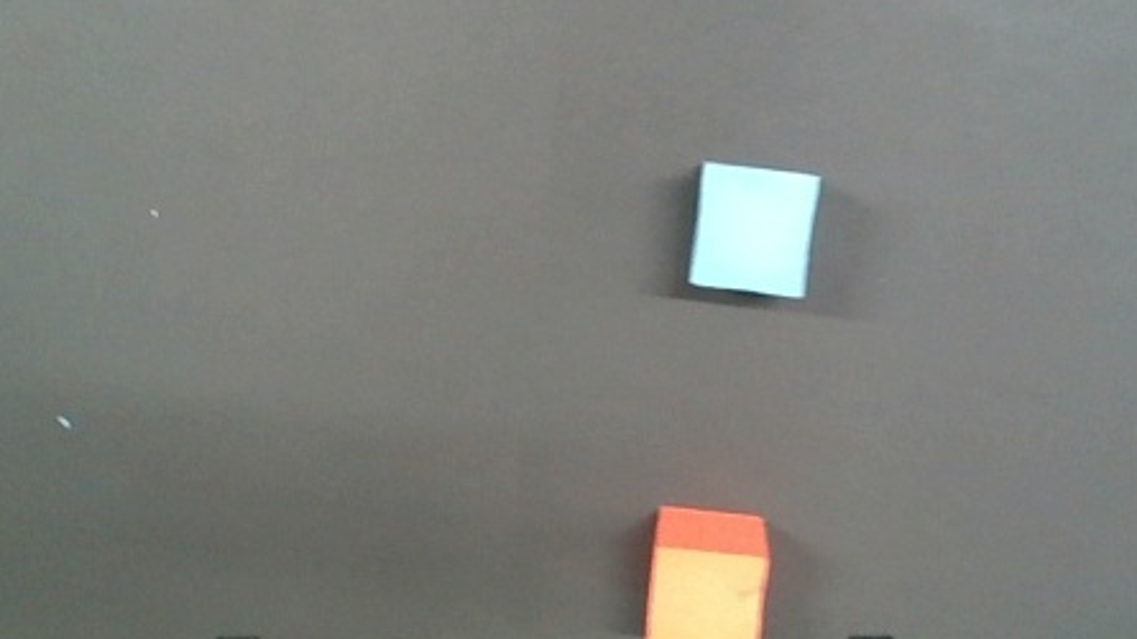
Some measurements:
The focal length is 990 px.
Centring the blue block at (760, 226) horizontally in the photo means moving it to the left.
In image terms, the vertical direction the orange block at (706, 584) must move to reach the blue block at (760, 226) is up.
